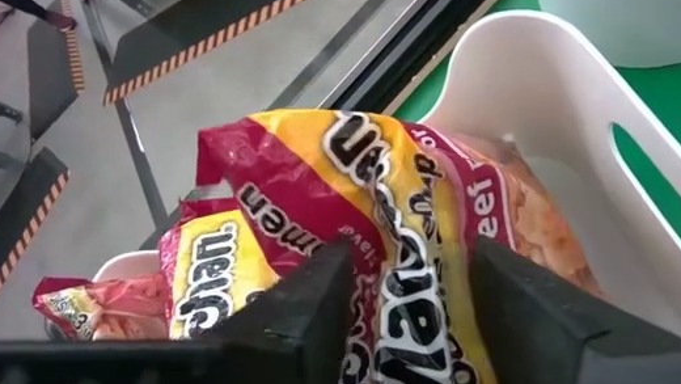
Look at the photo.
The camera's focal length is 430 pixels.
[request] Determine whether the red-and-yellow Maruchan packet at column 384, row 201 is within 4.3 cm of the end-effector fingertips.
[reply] yes
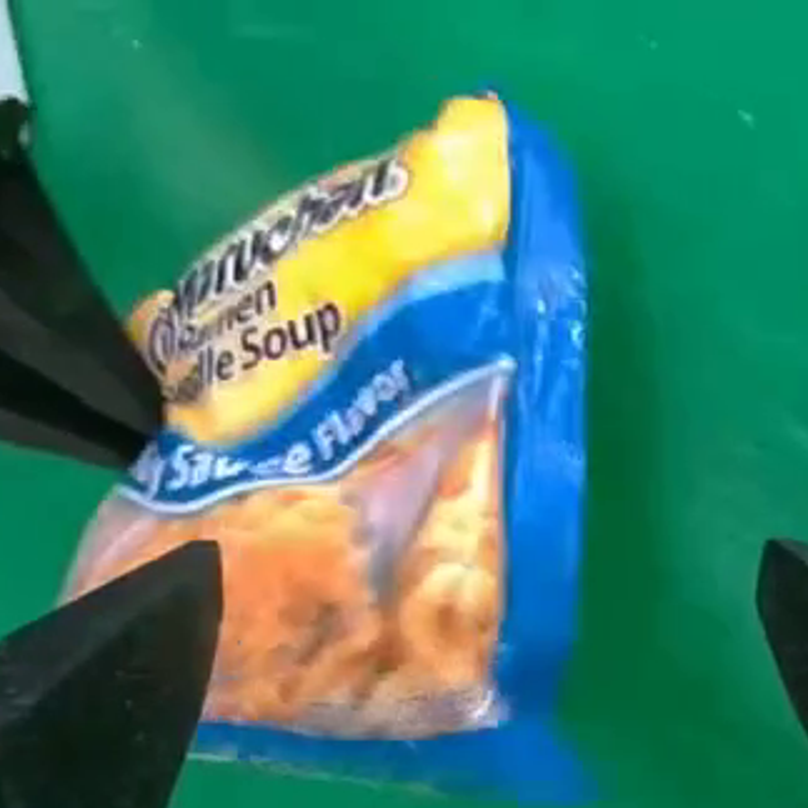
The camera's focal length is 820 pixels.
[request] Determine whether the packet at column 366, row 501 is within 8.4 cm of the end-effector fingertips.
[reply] yes
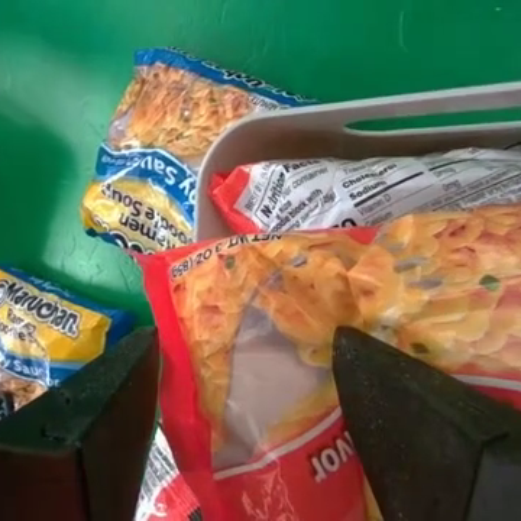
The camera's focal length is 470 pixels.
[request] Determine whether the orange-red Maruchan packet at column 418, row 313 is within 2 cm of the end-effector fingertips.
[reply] no
